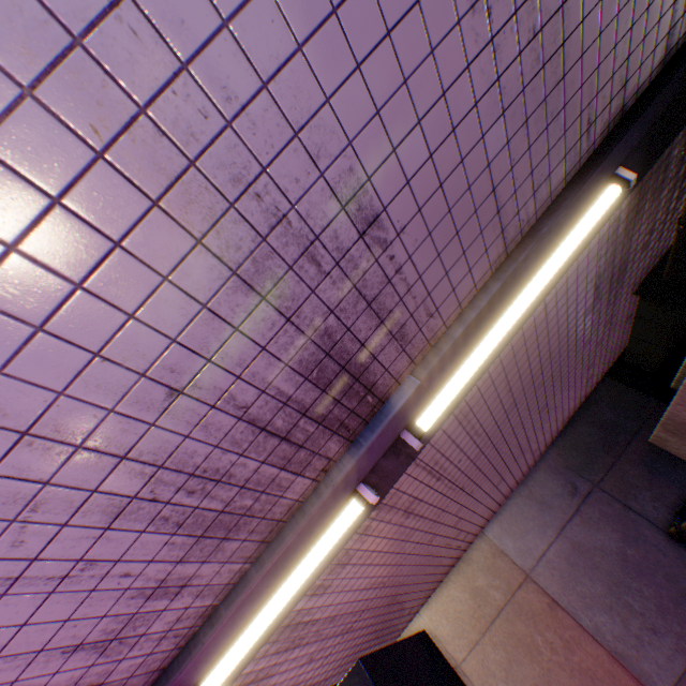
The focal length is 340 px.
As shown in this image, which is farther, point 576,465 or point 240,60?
point 576,465

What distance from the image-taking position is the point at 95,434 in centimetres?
103

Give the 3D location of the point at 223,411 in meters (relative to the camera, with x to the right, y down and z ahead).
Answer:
(-0.44, 0.25, 1.28)

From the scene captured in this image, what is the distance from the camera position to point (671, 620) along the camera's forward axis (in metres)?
3.83

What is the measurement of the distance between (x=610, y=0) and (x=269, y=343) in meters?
2.13

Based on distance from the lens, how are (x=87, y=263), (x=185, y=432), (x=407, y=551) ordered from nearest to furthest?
(x=87, y=263), (x=185, y=432), (x=407, y=551)

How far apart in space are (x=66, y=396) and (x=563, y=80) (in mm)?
2324

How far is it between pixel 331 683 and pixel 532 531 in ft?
10.4

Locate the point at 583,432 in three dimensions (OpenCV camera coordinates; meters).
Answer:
(3.55, 1.32, 5.05)

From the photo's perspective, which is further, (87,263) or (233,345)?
(233,345)

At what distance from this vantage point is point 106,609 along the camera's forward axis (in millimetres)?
1373

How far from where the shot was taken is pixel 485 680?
170 inches

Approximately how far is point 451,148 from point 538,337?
81.9 inches

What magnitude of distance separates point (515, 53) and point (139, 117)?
1407 millimetres

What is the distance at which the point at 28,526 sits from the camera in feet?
3.40

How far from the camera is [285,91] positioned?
92cm

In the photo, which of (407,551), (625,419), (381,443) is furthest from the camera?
(625,419)

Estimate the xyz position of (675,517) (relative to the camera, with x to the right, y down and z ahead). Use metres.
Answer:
(4.06, 2.13, 4.19)

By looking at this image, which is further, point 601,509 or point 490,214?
point 601,509

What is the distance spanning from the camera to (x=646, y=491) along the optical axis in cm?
442

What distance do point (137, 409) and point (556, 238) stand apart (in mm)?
2320

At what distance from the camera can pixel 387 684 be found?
3305mm

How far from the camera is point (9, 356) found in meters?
0.82
